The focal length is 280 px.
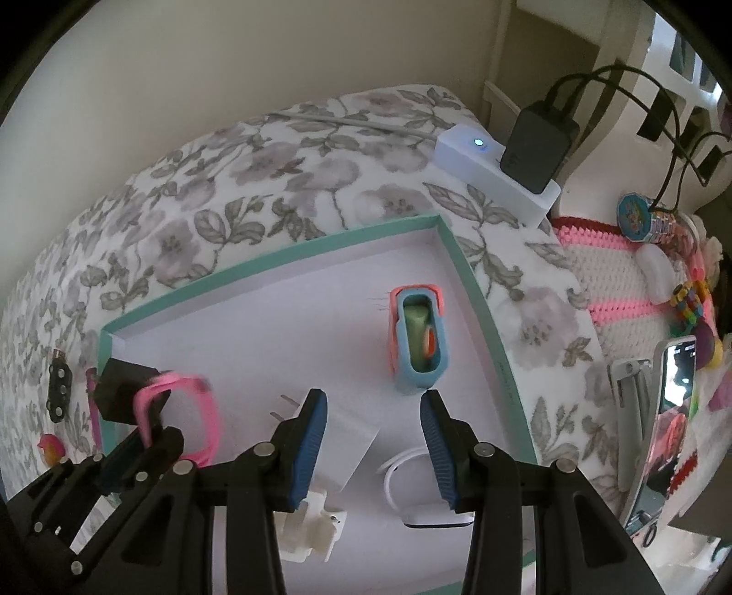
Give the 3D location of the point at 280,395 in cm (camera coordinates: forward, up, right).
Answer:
(16.8, -4.6, -5.7)

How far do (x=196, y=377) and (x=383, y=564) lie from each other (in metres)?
0.180

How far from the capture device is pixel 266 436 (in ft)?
0.524

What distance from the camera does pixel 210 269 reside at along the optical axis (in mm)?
204

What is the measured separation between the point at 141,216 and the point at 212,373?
0.792 ft

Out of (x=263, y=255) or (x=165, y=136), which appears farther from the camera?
(x=165, y=136)

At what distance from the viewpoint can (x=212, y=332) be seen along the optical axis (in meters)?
0.184

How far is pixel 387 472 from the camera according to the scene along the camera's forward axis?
133mm

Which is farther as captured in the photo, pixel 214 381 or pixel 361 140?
pixel 361 140

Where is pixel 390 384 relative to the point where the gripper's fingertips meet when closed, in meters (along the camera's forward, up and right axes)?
(0.039, -0.001, 0.011)

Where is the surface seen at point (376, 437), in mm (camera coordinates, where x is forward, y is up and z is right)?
(158, -68, 3)

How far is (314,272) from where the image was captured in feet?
0.634

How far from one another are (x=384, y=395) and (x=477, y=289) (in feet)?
0.276

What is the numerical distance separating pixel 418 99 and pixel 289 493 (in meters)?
0.402

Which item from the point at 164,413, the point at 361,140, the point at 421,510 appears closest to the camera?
the point at 421,510

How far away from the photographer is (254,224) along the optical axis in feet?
0.701

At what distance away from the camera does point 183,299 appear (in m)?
0.174

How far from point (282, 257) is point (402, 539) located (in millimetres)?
195

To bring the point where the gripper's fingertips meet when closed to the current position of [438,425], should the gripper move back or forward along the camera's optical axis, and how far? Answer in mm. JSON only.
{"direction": "back", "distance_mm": 39}

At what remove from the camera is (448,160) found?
215mm

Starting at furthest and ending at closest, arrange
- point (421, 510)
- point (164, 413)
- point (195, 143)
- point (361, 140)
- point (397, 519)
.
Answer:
point (195, 143)
point (361, 140)
point (164, 413)
point (397, 519)
point (421, 510)

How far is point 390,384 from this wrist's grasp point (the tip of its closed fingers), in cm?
4.0

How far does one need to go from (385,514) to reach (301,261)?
6.73 inches

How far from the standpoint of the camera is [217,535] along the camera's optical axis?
0.135m

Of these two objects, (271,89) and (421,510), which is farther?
(271,89)

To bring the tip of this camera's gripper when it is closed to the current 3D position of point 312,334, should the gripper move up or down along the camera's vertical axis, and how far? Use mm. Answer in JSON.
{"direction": "up", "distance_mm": 29}

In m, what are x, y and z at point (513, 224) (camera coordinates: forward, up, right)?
(0.206, 0.083, 0.120)
